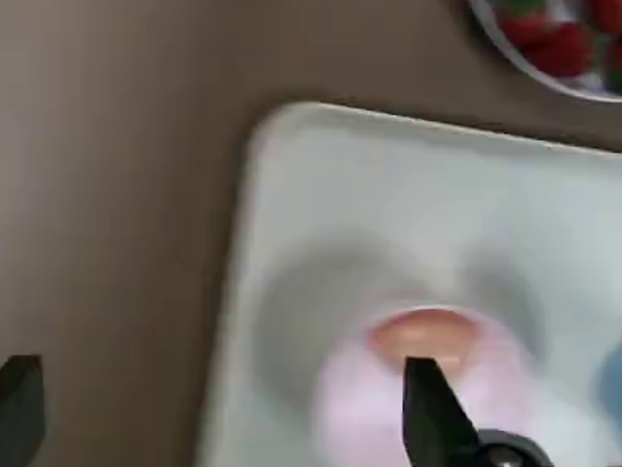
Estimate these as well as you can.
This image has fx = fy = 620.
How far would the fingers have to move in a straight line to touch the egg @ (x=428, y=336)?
228 millimeters
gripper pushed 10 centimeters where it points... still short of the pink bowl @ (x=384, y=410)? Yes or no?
Yes
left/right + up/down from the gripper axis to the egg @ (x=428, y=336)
102 millimeters right, 71 millimeters down
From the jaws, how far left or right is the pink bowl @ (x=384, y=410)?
78 millimeters right
